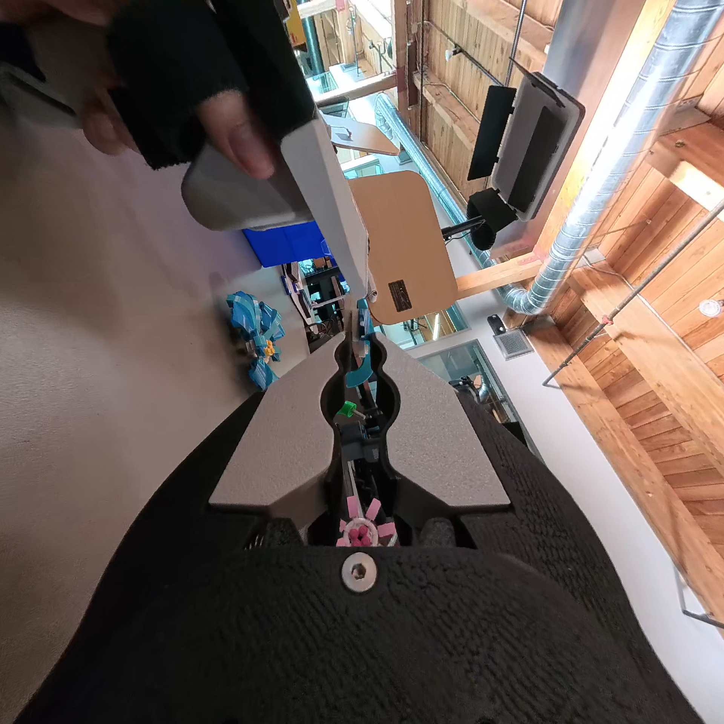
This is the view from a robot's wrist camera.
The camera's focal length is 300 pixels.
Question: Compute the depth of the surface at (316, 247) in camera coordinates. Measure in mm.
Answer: 428 millimeters from the camera.

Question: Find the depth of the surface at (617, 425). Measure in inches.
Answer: That's 139.0 inches.

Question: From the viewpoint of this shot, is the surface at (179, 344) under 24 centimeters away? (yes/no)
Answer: Yes

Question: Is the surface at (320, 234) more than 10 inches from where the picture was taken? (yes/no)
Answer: Yes

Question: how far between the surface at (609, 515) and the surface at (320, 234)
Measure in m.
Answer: roughly 4.310 meters

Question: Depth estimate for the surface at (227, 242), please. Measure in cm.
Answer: Depth: 32.9 centimeters.

